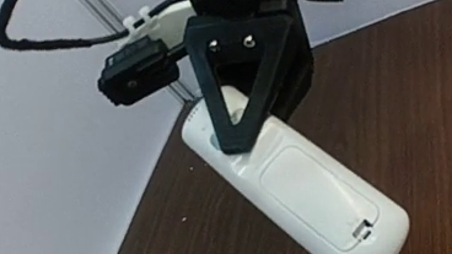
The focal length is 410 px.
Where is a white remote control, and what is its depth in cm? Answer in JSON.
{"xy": [334, 214], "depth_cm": 19.1}
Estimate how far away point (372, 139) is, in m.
0.493
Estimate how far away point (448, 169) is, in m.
0.399
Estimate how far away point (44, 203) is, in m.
0.629
